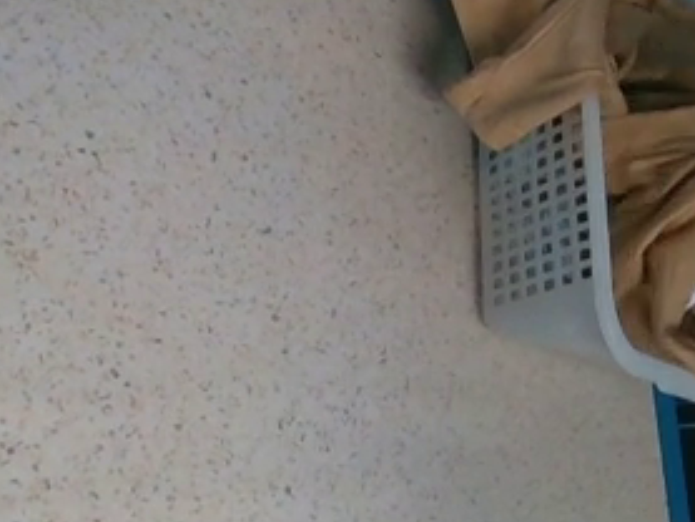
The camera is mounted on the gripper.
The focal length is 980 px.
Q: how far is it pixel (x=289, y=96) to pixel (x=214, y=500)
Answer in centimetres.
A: 21.8 centimetres
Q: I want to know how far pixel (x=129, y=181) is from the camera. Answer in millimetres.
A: 435 millimetres
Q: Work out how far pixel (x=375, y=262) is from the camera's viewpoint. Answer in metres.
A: 0.550 metres
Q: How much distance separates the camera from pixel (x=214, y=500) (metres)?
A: 0.434 metres
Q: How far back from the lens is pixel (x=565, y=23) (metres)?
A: 0.551 metres
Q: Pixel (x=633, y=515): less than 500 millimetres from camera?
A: No
